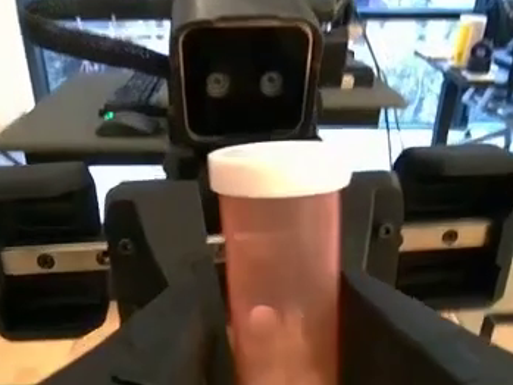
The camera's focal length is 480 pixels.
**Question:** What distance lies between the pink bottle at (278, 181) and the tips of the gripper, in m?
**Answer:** Roughly 0.035m

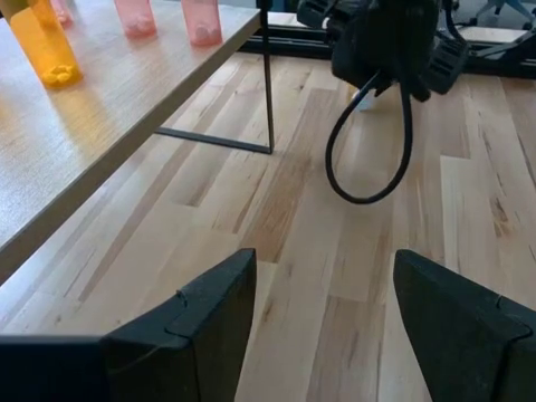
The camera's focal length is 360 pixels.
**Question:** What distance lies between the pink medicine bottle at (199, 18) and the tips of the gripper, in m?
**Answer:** Roughly 0.204m

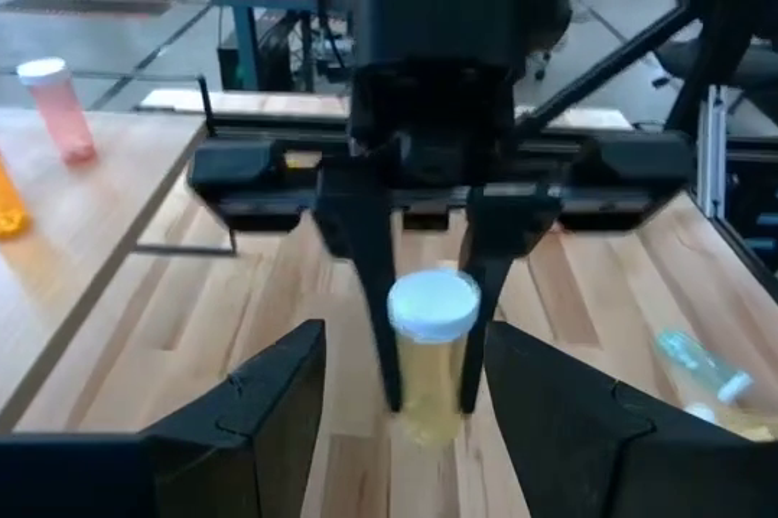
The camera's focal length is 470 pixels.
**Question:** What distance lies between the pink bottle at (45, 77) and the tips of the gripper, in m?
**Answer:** Roughly 0.304m

